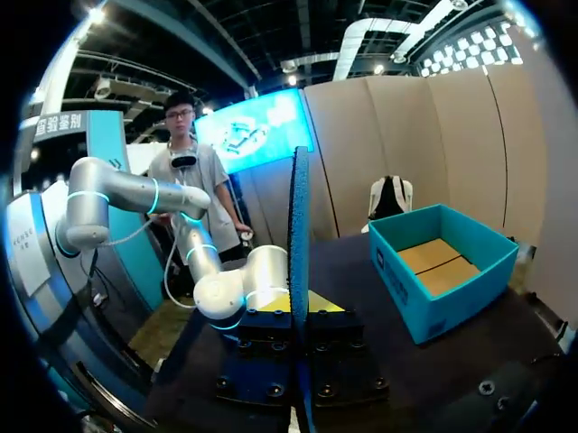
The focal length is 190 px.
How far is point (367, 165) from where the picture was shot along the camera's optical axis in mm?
1768

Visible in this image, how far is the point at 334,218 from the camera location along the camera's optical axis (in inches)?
79.21

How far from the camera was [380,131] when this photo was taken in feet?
5.32

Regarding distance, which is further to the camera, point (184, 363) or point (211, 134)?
point (211, 134)

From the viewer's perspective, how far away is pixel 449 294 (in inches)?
8.78

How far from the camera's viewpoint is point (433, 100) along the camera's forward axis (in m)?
1.39

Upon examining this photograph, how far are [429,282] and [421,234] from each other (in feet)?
0.72

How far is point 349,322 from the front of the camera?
0.08m

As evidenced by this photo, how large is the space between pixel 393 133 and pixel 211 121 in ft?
5.81

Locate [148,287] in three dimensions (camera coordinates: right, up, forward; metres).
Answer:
(-1.984, -0.849, 1.762)

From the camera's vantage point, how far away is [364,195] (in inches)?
74.03

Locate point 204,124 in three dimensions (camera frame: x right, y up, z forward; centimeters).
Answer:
(-91.8, 92.5, 145.6)

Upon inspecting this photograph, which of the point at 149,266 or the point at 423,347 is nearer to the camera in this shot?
the point at 423,347

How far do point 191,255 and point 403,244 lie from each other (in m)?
0.67

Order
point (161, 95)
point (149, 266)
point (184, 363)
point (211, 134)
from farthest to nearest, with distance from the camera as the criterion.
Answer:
1. point (161, 95)
2. point (149, 266)
3. point (211, 134)
4. point (184, 363)

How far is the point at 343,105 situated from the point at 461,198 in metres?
1.69

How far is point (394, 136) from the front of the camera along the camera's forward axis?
161.9 centimetres

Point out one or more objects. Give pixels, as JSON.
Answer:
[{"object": "insole", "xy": [298, 234]}]
